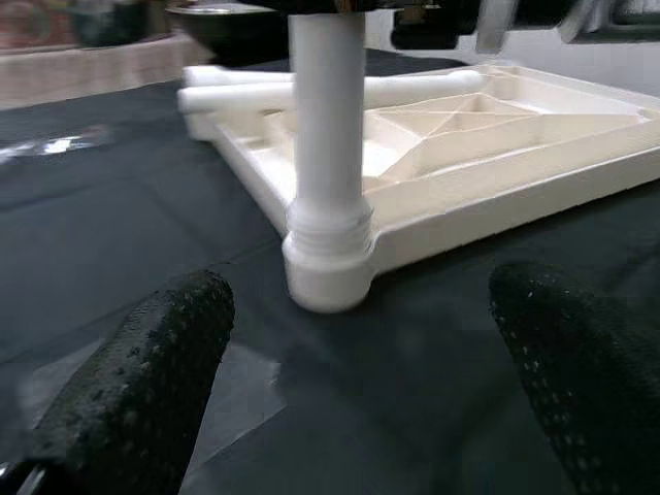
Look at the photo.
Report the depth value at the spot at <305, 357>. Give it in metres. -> 0.191 metres or so.
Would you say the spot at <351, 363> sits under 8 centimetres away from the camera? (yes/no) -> no
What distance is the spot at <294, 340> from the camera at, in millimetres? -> The depth is 199 millimetres.
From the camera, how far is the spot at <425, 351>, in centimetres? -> Close to 19.2 centimetres.
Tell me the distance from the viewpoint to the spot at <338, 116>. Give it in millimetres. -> The camera is 172 millimetres from the spot at <338, 116>.
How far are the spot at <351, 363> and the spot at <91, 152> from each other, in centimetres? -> approx 37.3 centimetres
